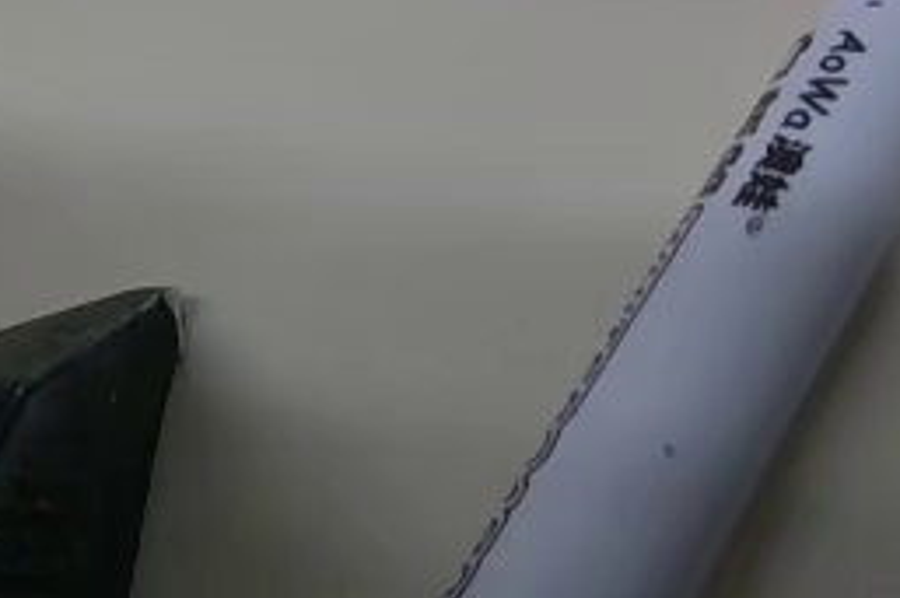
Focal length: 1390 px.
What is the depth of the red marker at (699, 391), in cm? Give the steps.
Physical size ~ 1.3 cm
Opposite edges: (610, 340), (783, 439)
Size in the image = sqrt((783 - 610)**2 + (439 - 340)**2) = 199 px
Depth = focal length * physical size / size in the image = 1390 * 1.3 / 199 = 9.1 cm
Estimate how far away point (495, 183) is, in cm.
10.8
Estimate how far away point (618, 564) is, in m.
0.086
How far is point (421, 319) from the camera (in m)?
0.103
